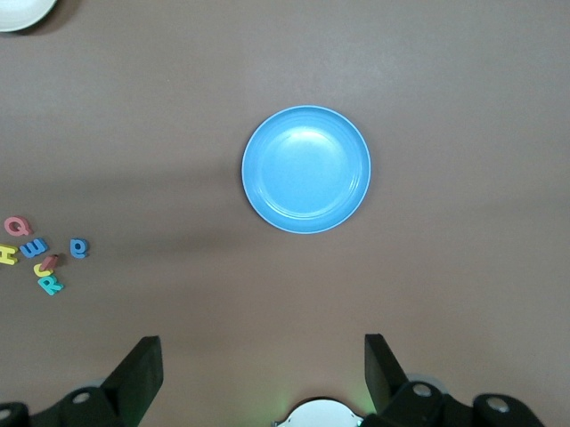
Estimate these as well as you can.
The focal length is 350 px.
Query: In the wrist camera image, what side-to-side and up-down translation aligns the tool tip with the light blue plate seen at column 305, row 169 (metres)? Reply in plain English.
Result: Needs 0.045 m right and 0.087 m up to point at the light blue plate.
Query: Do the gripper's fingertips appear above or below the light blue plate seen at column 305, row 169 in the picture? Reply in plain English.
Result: In the picture, the gripper's fingertips are below the light blue plate seen at column 305, row 169.
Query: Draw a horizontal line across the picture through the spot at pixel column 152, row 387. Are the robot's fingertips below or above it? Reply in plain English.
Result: In the picture, the robot's fingertips are above the spot at pixel column 152, row 387.
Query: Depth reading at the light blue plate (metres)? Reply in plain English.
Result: The light blue plate sits about 0.547 m away.
